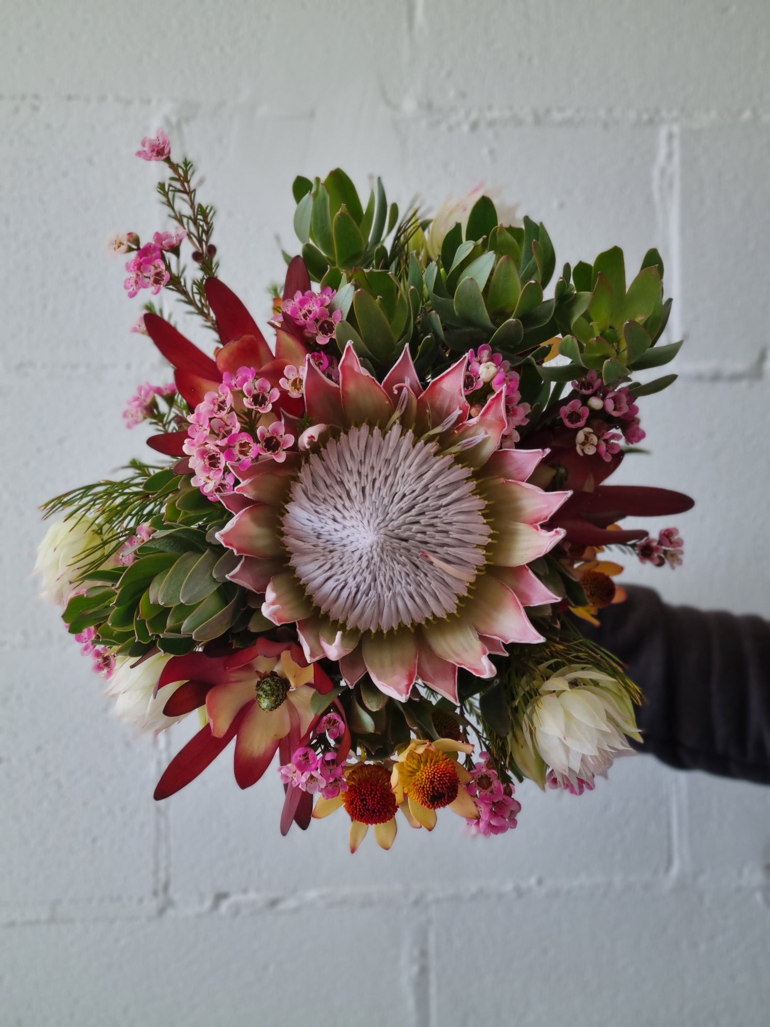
1. How far is the narrow red leaf at (194,759) from me, looking through this camera?
53.9 cm
2. Is the flower bouquet at (376,511) small enough across to fit a 16 cm opening?
no
3. Jaw opening for the narrow red leaf at (194,759)?
1.7 cm
4. What's the cream protea bloom at (397,530)'s width?
17.5 cm
5. The white blushing bride flower at (580,724): how wide?
6.0 cm
6. Give the depth of the white blushing bride flower at (580,724) relative to the camera.
50.5 cm
7. The pink petal at (523,501) less wide than 5 cm?
yes
8. Quick check: the yellow daisy-like flower at (365,804) wider than 1.8 cm?
yes
